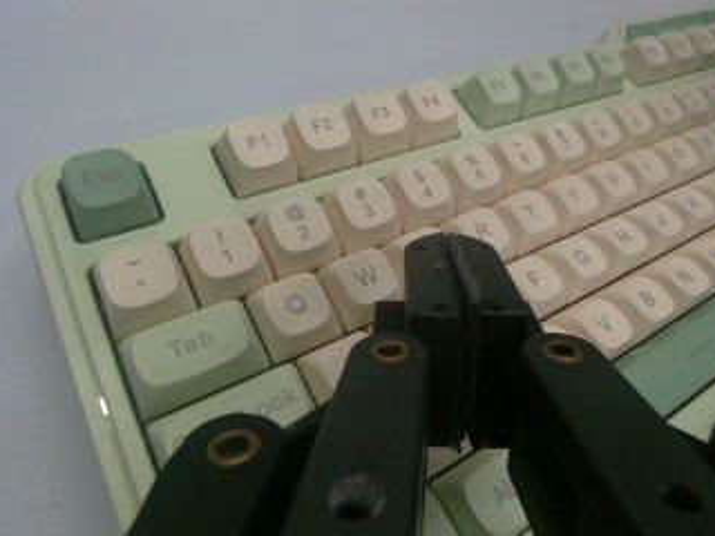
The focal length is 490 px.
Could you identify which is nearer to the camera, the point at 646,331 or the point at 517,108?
the point at 646,331

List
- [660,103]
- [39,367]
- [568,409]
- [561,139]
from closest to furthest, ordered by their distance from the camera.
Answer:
[568,409], [39,367], [561,139], [660,103]

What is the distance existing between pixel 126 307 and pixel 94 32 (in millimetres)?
155

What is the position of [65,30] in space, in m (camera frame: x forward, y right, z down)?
(0.201, -0.115, -0.095)

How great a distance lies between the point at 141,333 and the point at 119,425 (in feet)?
0.060

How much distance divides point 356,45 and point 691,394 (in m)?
0.195

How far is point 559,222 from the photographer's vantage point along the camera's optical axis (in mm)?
145

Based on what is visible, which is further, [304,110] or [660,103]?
[660,103]

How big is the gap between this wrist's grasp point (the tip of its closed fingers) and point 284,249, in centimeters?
3.7

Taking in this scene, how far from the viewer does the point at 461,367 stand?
0.077 meters

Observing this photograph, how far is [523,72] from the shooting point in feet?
0.545

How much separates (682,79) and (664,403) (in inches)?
6.28

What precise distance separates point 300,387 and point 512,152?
3.80 inches

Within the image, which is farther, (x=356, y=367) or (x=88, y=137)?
(x=88, y=137)

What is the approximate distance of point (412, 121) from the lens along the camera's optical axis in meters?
0.149

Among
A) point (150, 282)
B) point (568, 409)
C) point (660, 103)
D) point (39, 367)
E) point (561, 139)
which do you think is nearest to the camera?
point (568, 409)

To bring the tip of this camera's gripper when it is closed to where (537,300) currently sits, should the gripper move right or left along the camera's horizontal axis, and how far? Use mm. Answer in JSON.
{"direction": "right", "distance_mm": 28}

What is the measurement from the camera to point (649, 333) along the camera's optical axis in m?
0.128

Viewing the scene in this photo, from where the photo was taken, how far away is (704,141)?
0.174 meters

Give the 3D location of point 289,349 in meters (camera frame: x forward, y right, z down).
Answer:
(0.110, -0.015, 0.018)

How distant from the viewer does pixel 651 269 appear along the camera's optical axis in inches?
5.50

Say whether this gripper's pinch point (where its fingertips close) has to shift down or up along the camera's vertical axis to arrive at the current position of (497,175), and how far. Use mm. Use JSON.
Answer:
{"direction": "up", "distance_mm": 30}

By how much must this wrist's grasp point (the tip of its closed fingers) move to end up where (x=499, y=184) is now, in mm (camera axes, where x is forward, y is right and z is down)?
(32, 24, -27)

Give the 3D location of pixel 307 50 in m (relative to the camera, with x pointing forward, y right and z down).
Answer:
(0.219, -0.022, -0.097)

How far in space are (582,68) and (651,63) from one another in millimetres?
39

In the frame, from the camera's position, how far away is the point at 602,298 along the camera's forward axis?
0.131 meters

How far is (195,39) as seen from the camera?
8.30 inches
